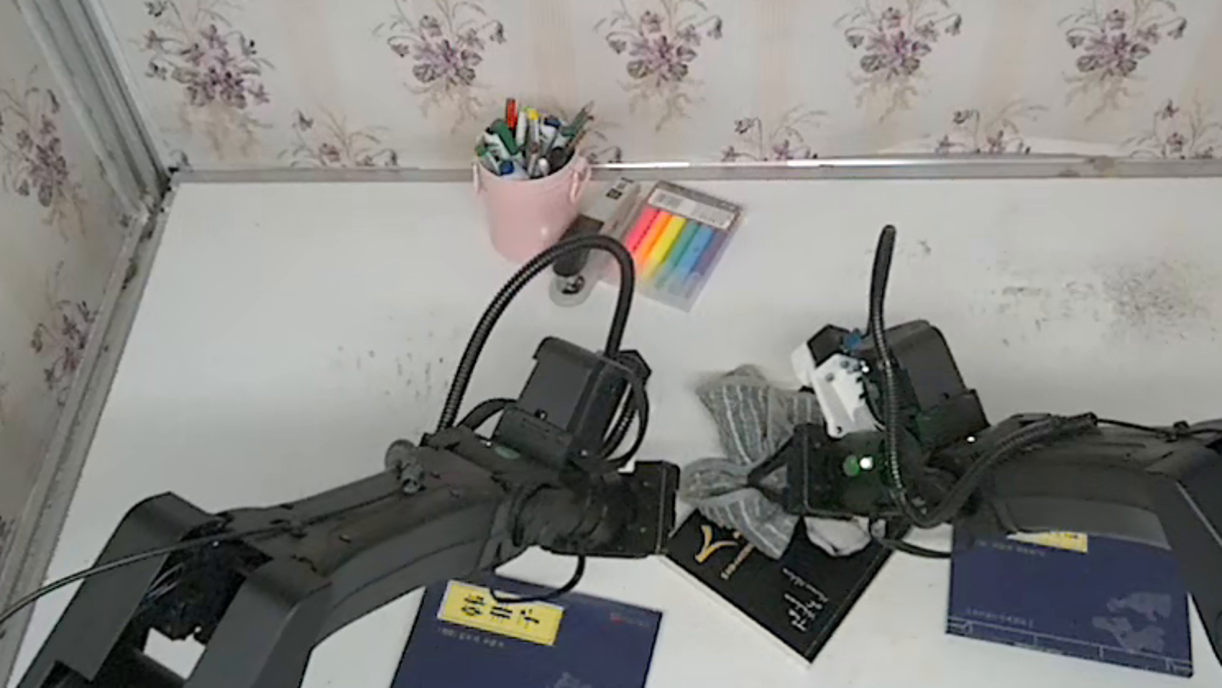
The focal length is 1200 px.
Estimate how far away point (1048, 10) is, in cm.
115.7
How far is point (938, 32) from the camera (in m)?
1.18
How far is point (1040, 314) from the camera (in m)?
1.13
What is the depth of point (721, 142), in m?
1.26
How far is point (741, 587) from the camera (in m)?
0.93
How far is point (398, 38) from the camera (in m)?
1.17
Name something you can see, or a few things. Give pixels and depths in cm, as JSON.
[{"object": "pens in cup", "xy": [526, 143], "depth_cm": 112.7}]
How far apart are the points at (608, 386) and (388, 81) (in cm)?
56.3
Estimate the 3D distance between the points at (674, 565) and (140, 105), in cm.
72.0
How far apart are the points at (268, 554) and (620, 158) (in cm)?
80.6
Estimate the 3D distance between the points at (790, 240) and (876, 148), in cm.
17.7
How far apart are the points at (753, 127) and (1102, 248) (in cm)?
37.0
